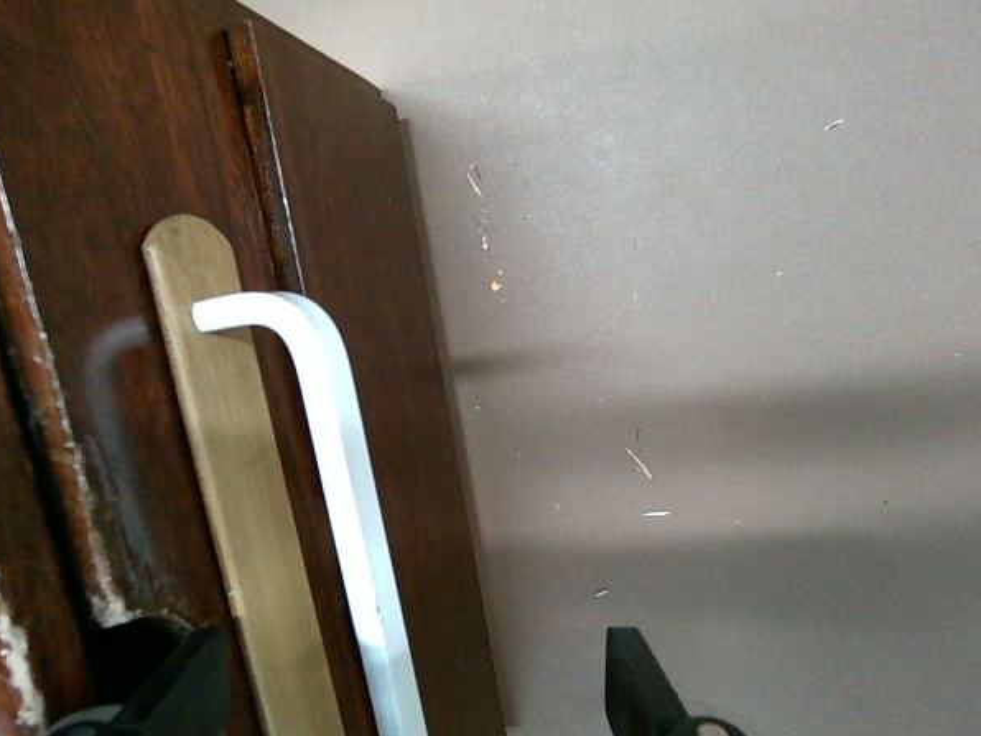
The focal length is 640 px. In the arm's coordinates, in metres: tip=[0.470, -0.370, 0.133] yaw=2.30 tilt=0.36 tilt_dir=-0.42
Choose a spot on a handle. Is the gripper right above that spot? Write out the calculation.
Handle: pixel (410, 700)
Going straight down, the gripper lands at: (419, 643)
Error right in the image: about -0.001 m
Error up in the image: about -0.013 m
Image right, in the arm's axes = (cos(yaw), sin(yaw)) = (cos(2.30), sin(2.30)) = (-0.666, 0.746)
Image up, in the arm's axes = (-sin(yaw), cos(yaw)) = (-0.746, -0.666)
Move = error right * image right + error up * image up = -0.001 * (-0.666, 0.746) + (-0.013) * (-0.746, -0.666) = (0.010, 0.008) m
Target = tip + move = (0.470, -0.370) + (0.010, 0.008) = (0.480, -0.362) m
Distance to move = sqrt(0.010^2 + 0.008^2) = 0.013 m
Lined up (within 0.02 m)? 0.013 < 0.02, so yes
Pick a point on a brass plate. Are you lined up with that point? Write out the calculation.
Brass plate: pixel (239, 494)
Going straight down, the gripper lands at: (419, 643)
Error right in the image: about -0.042 m
Error up in the image: about 0.042 m
Image right, in the arm's axes = (cos(yaw), sin(yaw)) = (cos(2.30), sin(2.30)) = (-0.666, 0.746)
Image up, in the arm's axes = (-sin(yaw), cos(yaw)) = (-0.746, -0.666)
Move = error right * image right + error up * image up = -0.042 * (-0.666, 0.746) + 0.042 * (-0.746, -0.666) = (-0.003, -0.059) m
Target = tip + move = (0.470, -0.370) + (-0.003, -0.059) = (0.467, -0.429) m
Distance to move = sqrt((-0.003)^2 + (-0.059)^2) = 0.059 m
Lined up (within 0.02 m)? 0.059 >= 0.02, so no
